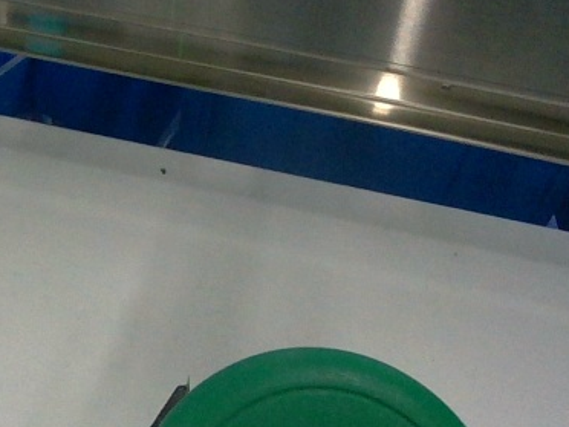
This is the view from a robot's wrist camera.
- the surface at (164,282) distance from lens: 35.9 cm.
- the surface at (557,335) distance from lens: 38.0 cm.
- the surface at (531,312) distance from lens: 39.0 cm.
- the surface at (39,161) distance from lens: 42.1 cm.
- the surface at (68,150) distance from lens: 43.4 cm.
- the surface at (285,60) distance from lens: 35.2 cm.
